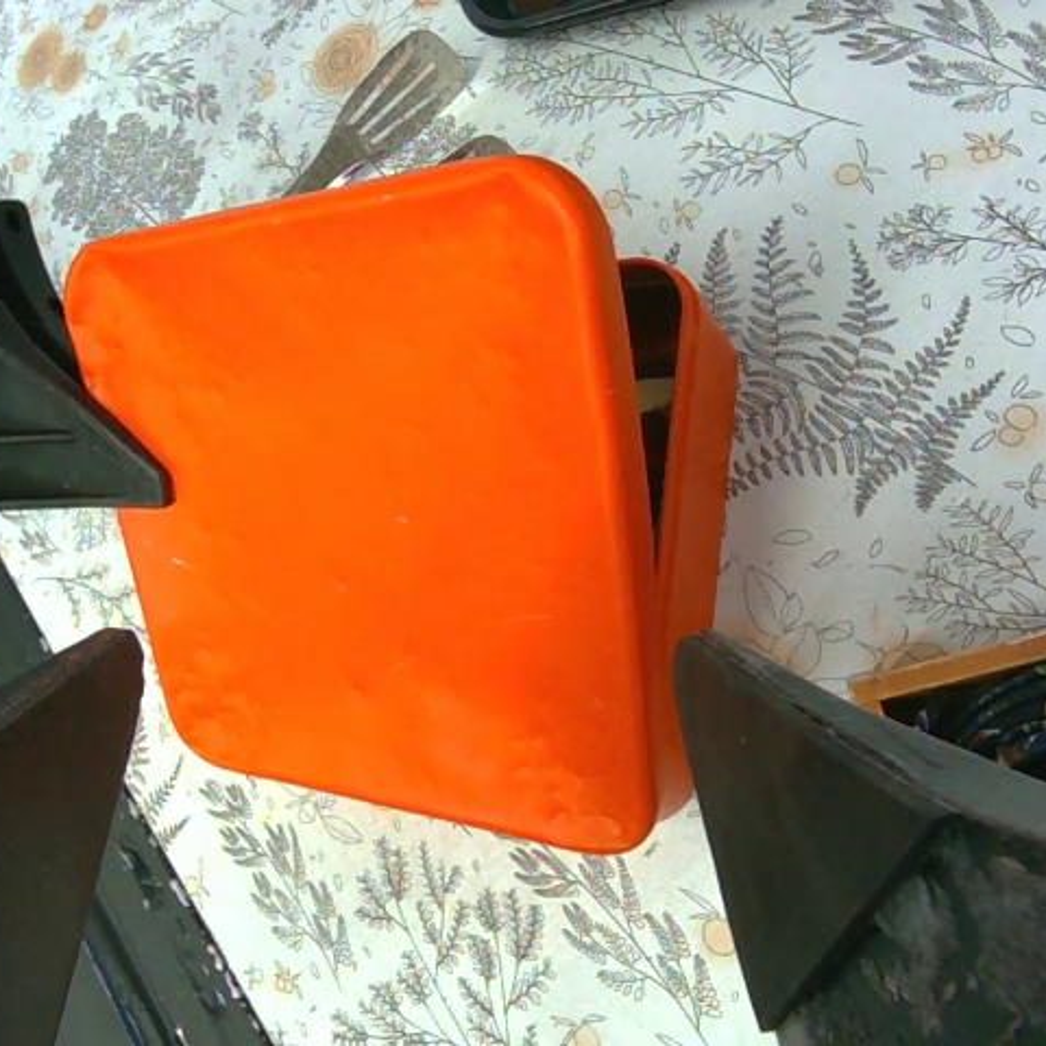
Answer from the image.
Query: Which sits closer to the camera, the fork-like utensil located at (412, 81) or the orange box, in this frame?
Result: The orange box.
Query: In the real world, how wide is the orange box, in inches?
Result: About 8.1 in.
